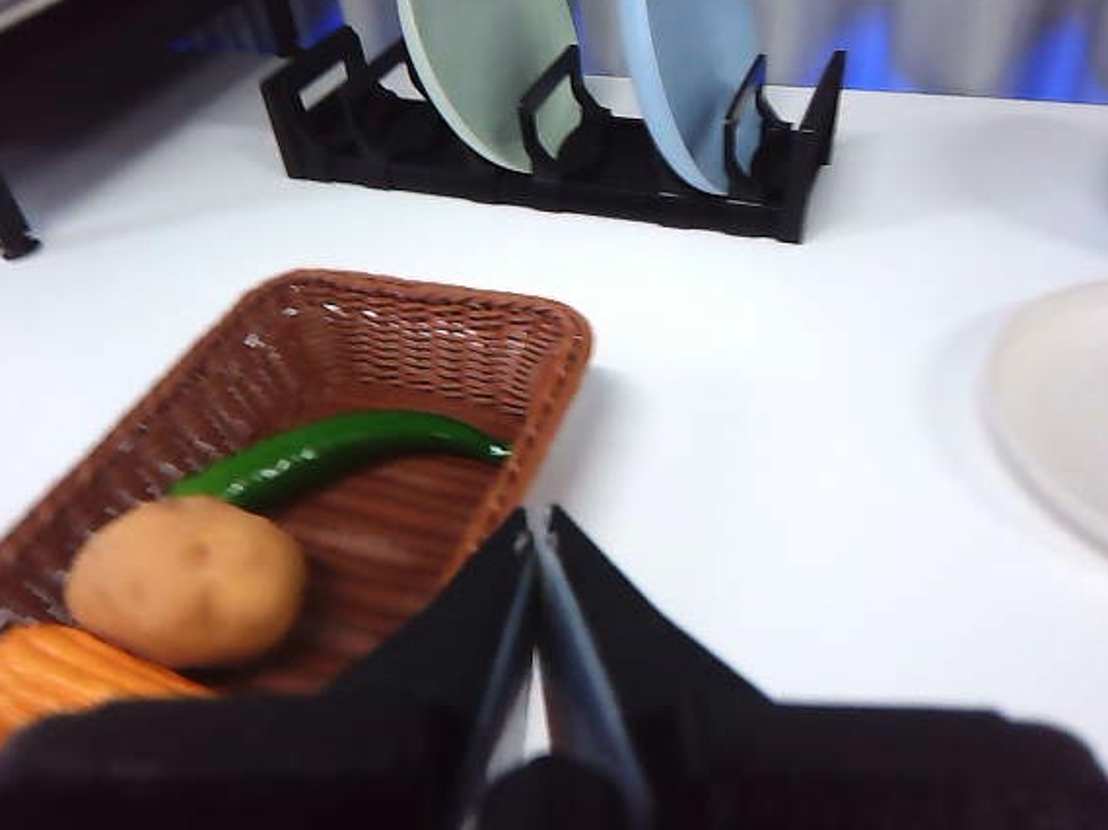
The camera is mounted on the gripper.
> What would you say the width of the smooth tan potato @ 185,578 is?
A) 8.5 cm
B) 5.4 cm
A) 8.5 cm
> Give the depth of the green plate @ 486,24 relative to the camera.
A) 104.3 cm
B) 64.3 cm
B) 64.3 cm
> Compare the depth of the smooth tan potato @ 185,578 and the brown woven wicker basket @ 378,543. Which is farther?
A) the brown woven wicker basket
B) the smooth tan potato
A) the brown woven wicker basket
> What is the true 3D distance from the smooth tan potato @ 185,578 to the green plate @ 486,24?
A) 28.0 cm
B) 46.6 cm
B) 46.6 cm
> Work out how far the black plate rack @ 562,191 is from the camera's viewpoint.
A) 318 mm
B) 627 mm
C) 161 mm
B) 627 mm
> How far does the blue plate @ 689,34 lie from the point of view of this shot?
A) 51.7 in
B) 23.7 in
B) 23.7 in
